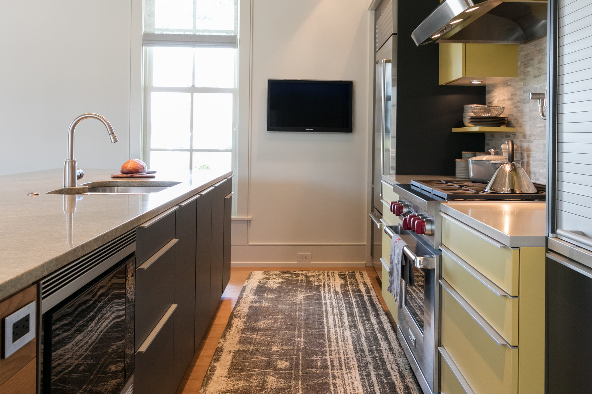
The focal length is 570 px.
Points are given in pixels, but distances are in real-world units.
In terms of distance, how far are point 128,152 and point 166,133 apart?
14.3 inches

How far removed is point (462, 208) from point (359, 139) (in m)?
3.12

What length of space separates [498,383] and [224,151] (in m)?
4.02

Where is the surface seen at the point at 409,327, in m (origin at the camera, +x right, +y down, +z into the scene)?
(0.51, 0.59, 2.57)

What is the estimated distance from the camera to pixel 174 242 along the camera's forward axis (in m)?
2.16

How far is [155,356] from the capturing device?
190 centimetres

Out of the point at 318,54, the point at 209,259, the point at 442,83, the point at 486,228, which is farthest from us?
the point at 318,54

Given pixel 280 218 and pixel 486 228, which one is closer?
pixel 486 228

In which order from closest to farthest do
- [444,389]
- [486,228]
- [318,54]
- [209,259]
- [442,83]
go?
[486,228]
[444,389]
[209,259]
[442,83]
[318,54]

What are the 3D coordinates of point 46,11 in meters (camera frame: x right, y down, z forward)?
(-2.11, -1.57, 5.07)

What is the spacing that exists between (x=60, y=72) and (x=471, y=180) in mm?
3747

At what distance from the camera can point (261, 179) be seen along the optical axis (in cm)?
509

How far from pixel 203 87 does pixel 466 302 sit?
3.87 m

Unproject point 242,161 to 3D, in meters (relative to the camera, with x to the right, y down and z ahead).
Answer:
(-0.46, -0.31, 5.08)

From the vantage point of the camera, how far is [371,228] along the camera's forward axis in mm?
4879

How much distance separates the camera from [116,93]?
5.09 metres

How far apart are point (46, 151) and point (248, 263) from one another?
200cm

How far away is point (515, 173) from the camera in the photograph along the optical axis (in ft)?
7.63

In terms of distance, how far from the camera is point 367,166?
5031mm

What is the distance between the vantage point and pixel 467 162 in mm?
3468

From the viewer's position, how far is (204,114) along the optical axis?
17.0 feet

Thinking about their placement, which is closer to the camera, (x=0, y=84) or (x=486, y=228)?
(x=486, y=228)

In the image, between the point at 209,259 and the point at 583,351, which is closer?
the point at 583,351
